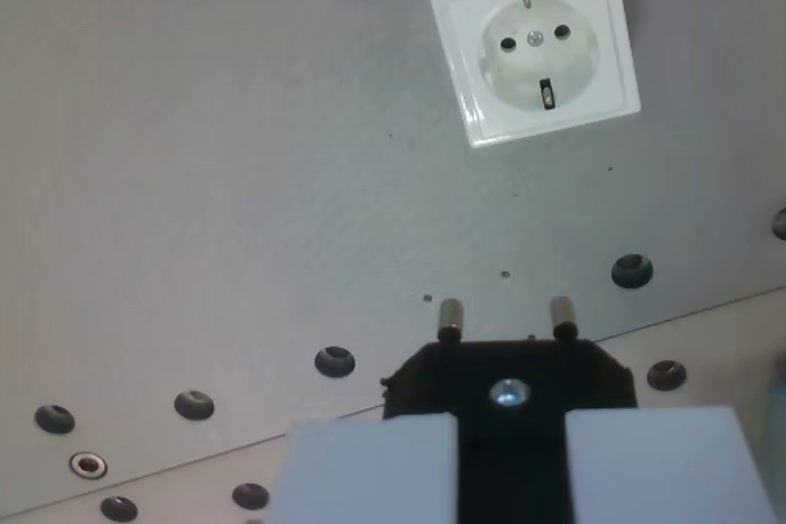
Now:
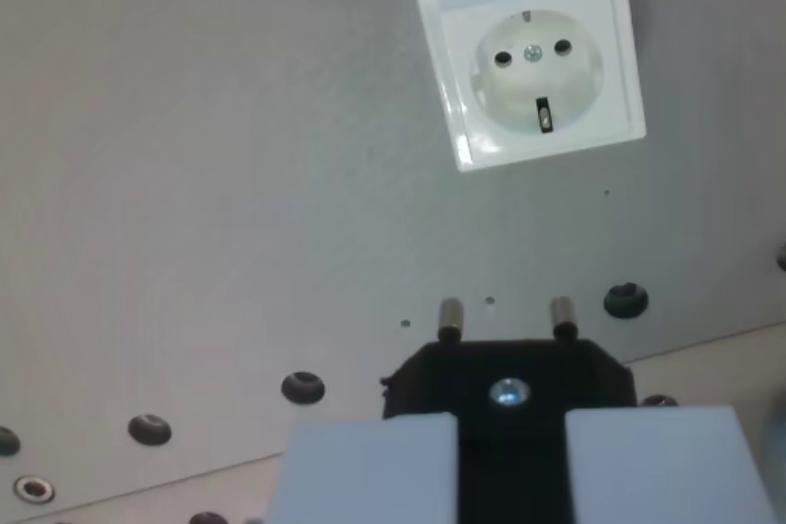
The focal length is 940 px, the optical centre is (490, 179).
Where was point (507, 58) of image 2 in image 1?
[512, 43]
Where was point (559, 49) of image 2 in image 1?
[558, 33]
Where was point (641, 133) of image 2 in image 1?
[636, 107]
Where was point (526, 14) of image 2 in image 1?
[527, 2]
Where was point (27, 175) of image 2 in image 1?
[78, 168]
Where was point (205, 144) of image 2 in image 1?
[239, 134]
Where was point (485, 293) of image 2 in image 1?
[499, 268]
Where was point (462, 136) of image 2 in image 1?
[472, 116]
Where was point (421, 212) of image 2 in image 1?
[439, 193]
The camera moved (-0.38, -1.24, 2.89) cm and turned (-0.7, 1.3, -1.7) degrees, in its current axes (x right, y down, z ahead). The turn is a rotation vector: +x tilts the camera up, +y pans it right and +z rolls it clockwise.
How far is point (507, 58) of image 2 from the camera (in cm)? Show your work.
Same point in image 1: (512, 43)
Lens distortion: small
With the camera's turn undone = (512, 43) rotated by (0.7, -1.3, 1.7) degrees = (495, 32)
Shift in y = 32 − 58 = -26 px
Pixels from centre = 32 − 179 = -147 px
Depth = (focal length × move down − pixels from centre × move ahead) / shift = (940 × (-1.24) − (-147) × 2.89) / (-26) = (-1165.6 − (-424.83)) / (-26) = -740.77 / (-26) = 28.5 cm
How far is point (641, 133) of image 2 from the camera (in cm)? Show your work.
Same point in image 1: (636, 107)
Lens distortion: small
With the camera's turn undone = (636, 107) rotated by (0.7, -1.3, 1.7) degrees = (617, 100)
Shift in y = 100 − 133 = -33 px
Pixels from centre = 100 − 179 = -79 px
Depth = (focal length × move down − pixels from centre × move ahead) / shift = (940 × (-1.24) − (-79) × 2.89) / (-33) = (-1165.6 − (-228.31)) / (-33) = -937.29 / (-33) = 28.4 cm
